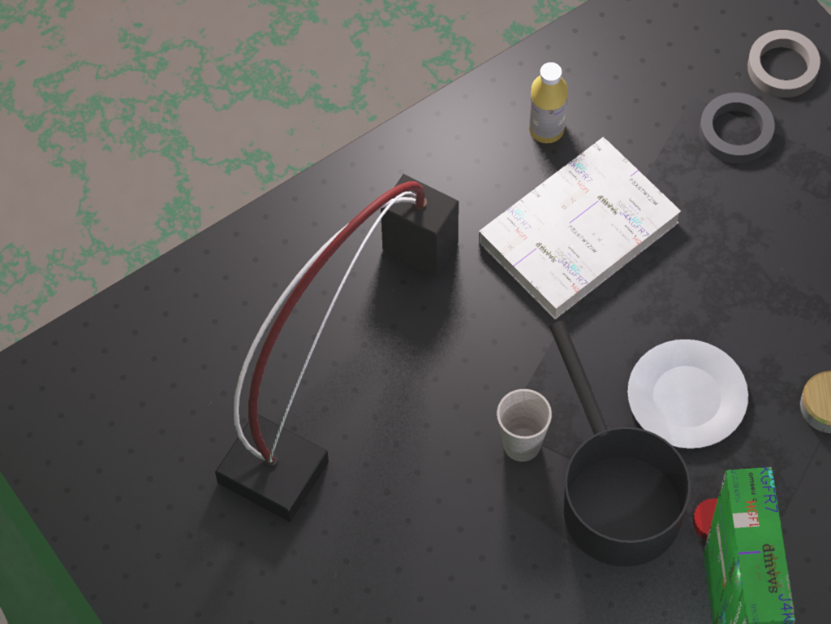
How far apart are the book at pixel (579,227) and the pot at pixel (620,482) in real space, point to point? Answer in a sentence.
A straight line from the book at pixel (579,227) to the pot at pixel (620,482) would be 39cm long.

Range to the book at pixel (579,227)? Answer in a sentence.
The scene depth at the book at pixel (579,227) is 342cm.

Can you tell how far the bottle at pixel (548,105) is from the camera? Answer in a sentence.
The depth of the bottle at pixel (548,105) is 343cm.

Camera distance of the spot at (673,540)? Answer in a sentence.
The camera sees the spot at (673,540) at a depth of 322cm.

